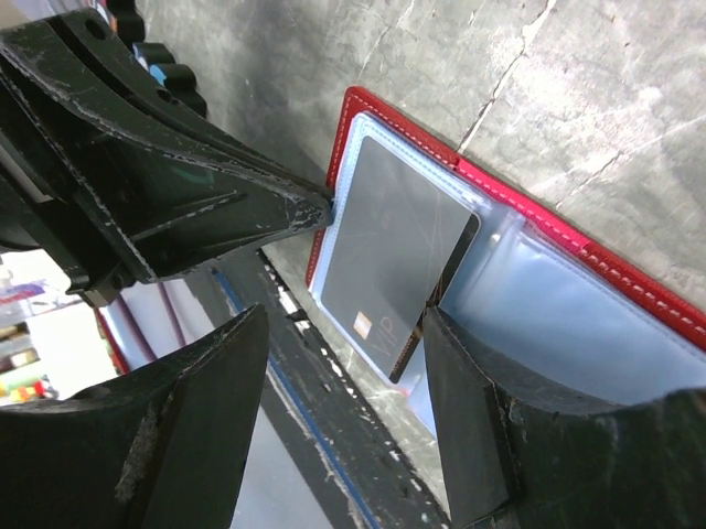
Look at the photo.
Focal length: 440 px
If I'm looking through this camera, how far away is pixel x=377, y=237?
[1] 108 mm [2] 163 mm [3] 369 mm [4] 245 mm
[2] 163 mm
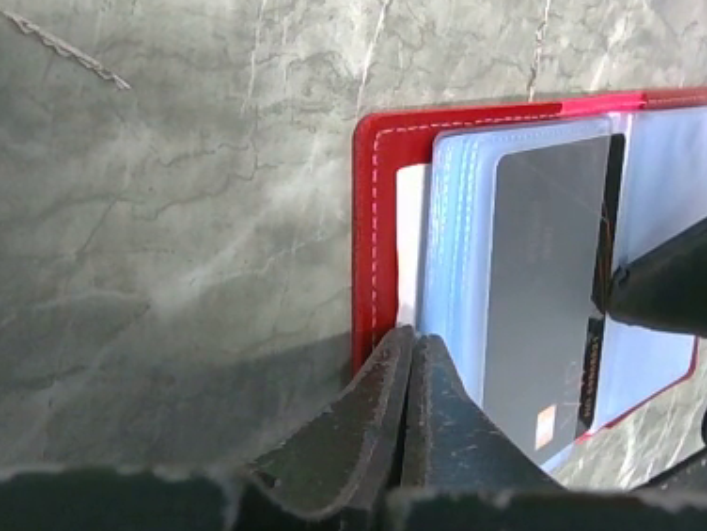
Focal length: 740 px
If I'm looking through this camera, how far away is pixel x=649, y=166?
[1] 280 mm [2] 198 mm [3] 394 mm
[2] 198 mm
